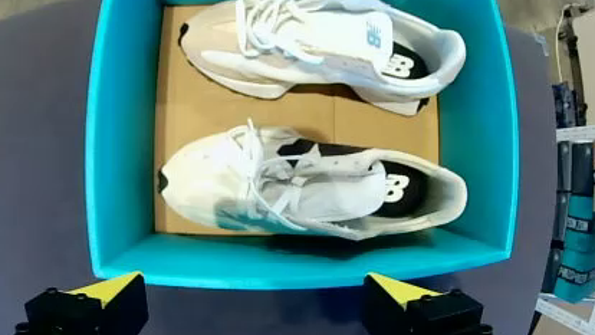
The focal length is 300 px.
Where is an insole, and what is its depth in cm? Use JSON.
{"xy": [406, 65], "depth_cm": 29.2}
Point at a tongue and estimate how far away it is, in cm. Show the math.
Location: (329, 199)
Opposite edges: (322, 174), (330, 221)
Span in the image = sqrt((330 - 322)^2 + (221 - 174)^2) = 48 px
True span: about 3.8 cm
Distance from the camera = focal length * true span / span in the image = 300 * 3.8 / 48 = 23.8 cm
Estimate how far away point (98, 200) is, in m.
0.206
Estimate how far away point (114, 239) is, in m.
0.229
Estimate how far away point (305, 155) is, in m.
0.263
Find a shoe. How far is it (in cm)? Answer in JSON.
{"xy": [259, 45], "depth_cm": 24.3}
